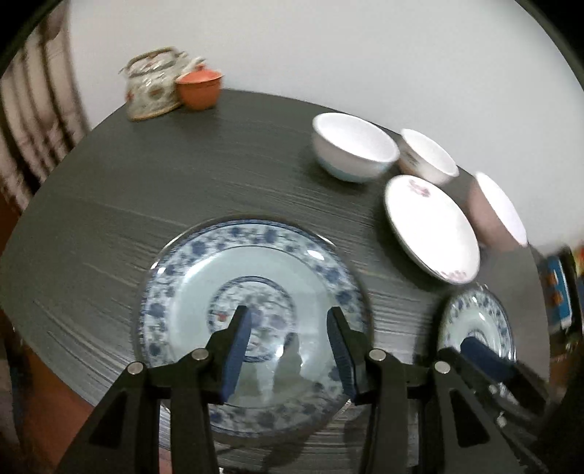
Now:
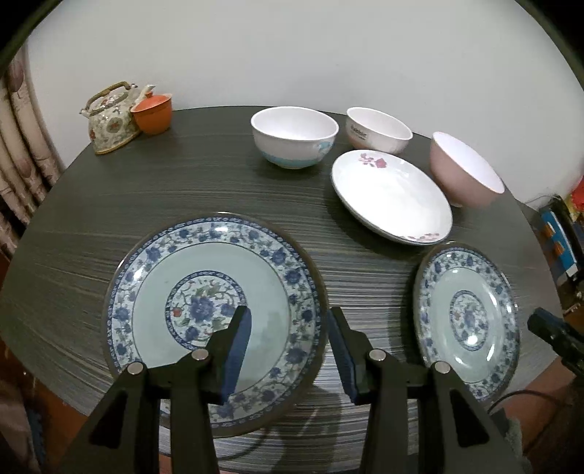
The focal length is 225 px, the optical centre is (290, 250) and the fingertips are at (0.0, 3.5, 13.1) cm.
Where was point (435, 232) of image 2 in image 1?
[462, 271]
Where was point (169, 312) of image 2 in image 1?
[212, 315]
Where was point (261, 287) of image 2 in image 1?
[312, 303]
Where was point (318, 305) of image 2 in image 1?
[366, 329]
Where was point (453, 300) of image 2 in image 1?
[467, 337]
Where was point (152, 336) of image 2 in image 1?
[191, 339]
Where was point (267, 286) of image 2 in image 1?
[318, 303]
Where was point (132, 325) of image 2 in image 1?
[168, 323]
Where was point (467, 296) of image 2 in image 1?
[477, 335]
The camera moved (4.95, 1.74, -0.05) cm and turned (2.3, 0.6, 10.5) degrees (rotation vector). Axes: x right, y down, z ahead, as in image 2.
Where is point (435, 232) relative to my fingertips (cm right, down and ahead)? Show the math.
Same point in image 1: (462, 271)
Lens distortion: too large to triangulate
Estimated depth ≈ 23.4 cm
Right of the camera ≈ 17.7 cm
Down from the camera ≈ -2.2 cm
Offset = (right, down, depth) - fingertips = (17.7, -2.2, 23.4) - (0.0, 3.5, 13.1) = (17.7, -5.7, 10.3) cm
Between the fingers? no
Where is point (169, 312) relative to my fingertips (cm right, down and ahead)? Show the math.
Same point in image 1: (212, 315)
Lens distortion: too large to triangulate
Estimated depth ≈ 16.6 cm
Right of the camera ≈ -10.4 cm
Down from the camera ≈ 5.3 cm
Offset = (right, down, depth) - fingertips = (-10.4, 5.3, 16.6) - (0.0, 3.5, 13.1) = (-10.4, 1.8, 3.5) cm
Between the fingers? no
